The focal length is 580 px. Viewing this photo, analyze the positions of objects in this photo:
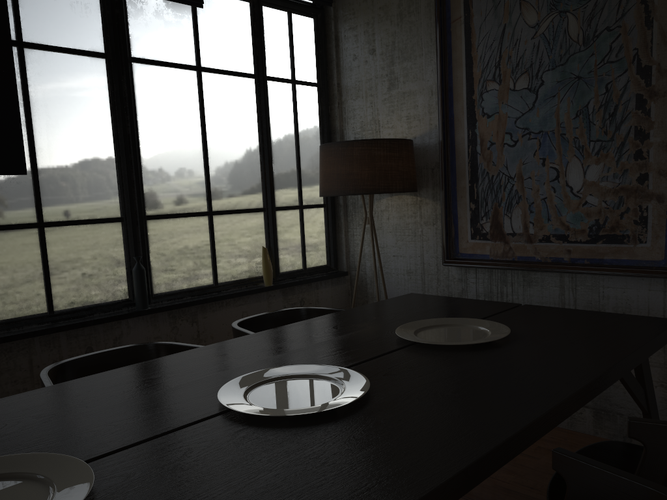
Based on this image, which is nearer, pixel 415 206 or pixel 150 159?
pixel 150 159

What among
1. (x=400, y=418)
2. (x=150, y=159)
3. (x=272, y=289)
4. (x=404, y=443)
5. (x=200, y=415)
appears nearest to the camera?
(x=404, y=443)

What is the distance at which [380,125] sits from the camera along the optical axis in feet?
15.7

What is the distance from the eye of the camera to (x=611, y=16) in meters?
3.40

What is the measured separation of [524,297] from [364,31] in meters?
2.52

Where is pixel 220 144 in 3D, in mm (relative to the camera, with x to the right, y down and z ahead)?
(-844, -924, 4310)

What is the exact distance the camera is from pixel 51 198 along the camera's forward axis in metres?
3.47

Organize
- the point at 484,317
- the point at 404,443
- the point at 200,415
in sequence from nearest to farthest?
the point at 404,443 → the point at 200,415 → the point at 484,317

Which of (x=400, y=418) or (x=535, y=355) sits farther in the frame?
(x=535, y=355)

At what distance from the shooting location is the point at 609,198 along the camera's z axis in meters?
3.54

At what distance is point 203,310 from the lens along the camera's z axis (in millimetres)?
4156

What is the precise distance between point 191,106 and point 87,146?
0.83 metres

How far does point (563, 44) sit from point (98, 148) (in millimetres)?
2997

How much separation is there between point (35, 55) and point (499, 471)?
3.67 m

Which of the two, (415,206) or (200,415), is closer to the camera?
(200,415)

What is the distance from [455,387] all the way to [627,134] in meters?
2.29

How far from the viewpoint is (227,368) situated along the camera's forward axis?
2362mm

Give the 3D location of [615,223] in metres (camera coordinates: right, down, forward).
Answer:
(1.73, -0.28, 3.53)

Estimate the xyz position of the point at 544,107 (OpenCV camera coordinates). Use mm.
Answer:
(1370, -1048, 3743)

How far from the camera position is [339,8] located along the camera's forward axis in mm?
4925

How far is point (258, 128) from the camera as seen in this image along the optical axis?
179 inches

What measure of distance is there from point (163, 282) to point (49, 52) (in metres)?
1.59

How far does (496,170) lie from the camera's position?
404 cm
